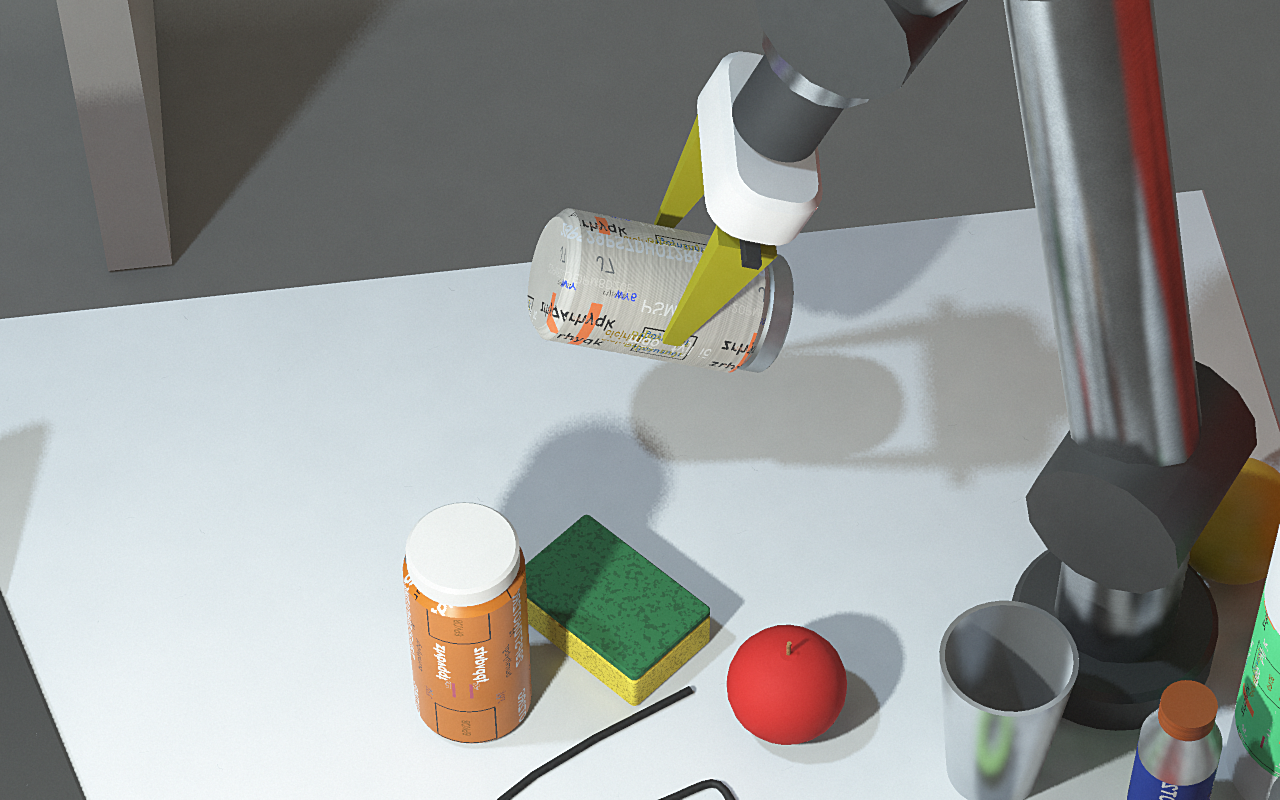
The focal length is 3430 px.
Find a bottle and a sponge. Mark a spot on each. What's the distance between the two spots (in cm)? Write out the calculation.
Bottle: pixel (1178, 746), depth ≈ 181.3 cm
Sponge: pixel (613, 610), depth ≈ 194.3 cm
Gap in the image plane ≈ 30.6 cm
Depth gap = 194.3 - 181.3 = 13.0 cm
Distance = sqrt(gap in the image plane^2 + depth gap^2) = sqrt(30.6^2 + 13.0^2) = 33.2 cm
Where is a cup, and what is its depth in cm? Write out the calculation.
Pixel: (1006, 677)
Edge pixels: (942, 700), (1067, 700)
Size in pixels = 1067 - 942 = 125 px
True size ≈ 6.7 cm
Distance from the camera = focal length * true size / size in pixels = 3430 * 6.7 / 125 = 183.8 cm
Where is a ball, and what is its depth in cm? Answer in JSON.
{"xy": [1241, 529], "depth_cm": 193.9}
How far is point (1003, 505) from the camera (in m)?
2.028
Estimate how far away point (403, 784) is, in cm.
191.0
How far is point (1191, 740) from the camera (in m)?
1.808
